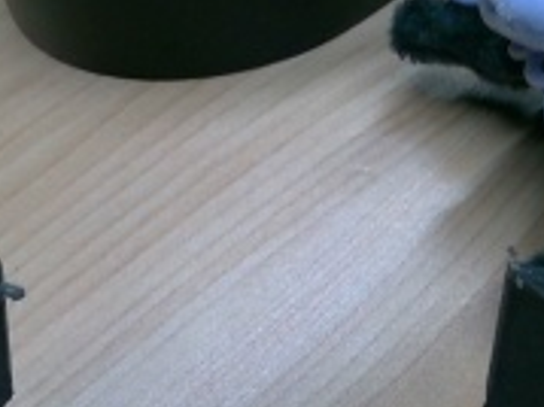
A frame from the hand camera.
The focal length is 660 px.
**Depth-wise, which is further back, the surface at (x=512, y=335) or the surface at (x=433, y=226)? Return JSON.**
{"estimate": "surface at (x=433, y=226)"}

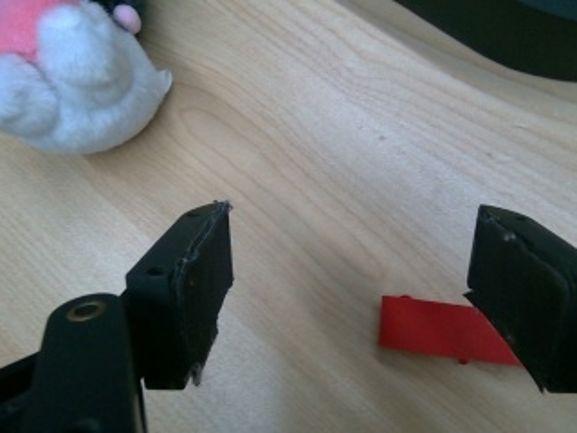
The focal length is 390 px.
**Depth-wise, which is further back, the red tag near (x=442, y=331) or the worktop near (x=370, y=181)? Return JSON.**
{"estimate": "worktop"}

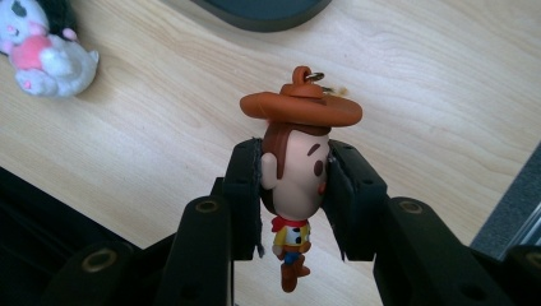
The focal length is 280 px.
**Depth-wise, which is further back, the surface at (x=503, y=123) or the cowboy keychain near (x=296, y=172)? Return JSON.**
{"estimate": "surface at (x=503, y=123)"}

